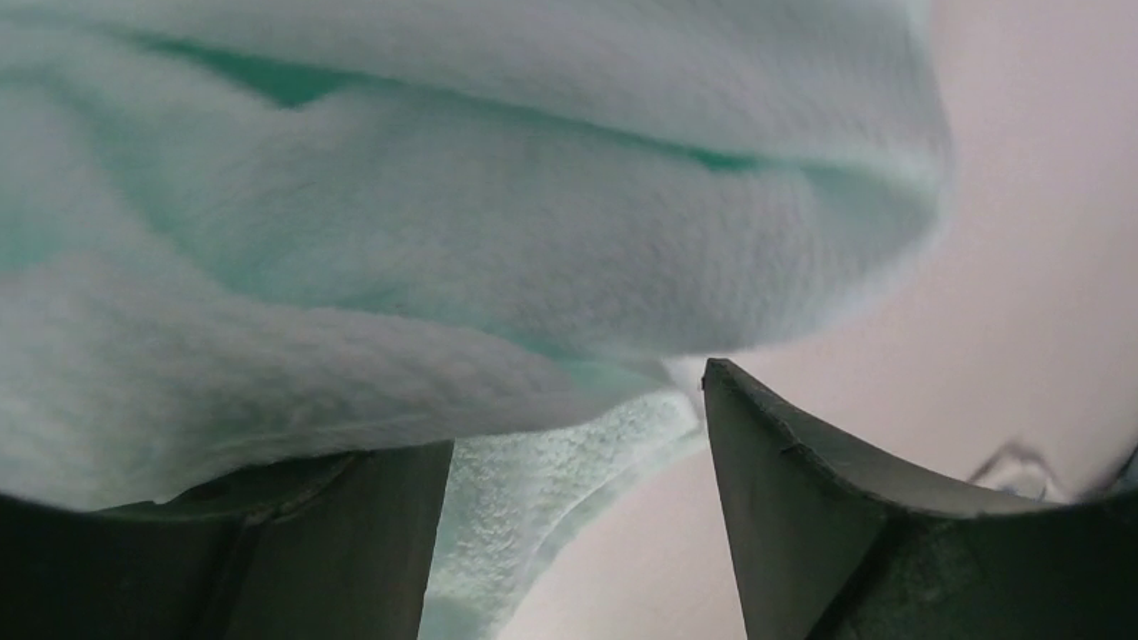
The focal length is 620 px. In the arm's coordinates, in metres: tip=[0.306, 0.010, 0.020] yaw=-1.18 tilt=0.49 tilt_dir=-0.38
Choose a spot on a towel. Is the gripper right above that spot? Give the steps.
Towel: pixel (407, 226)
Where the gripper would land: (579, 372)
Offset right in the image: about -0.034 m
Offset up in the image: about 0.042 m
Image right, in the arm's axes = (cos(yaw), sin(yaw)) = (cos(-1.18), sin(-1.18)) = (0.381, -0.925)
Image up, in the arm's axes = (-sin(yaw), cos(yaw)) = (0.925, 0.381)
Move = offset right * image right + offset up * image up = -0.034 * (0.381, -0.925) + 0.042 * (0.925, 0.381) = (0.026, 0.047) m
New position = tip + move = (0.306, 0.010) + (0.026, 0.047) = (0.332, 0.057) m
Distance to move = sqrt(0.026^2 + 0.047^2) = 0.054 m
Lined up (within 0.02 m)? 0.054 >= 0.02, so no
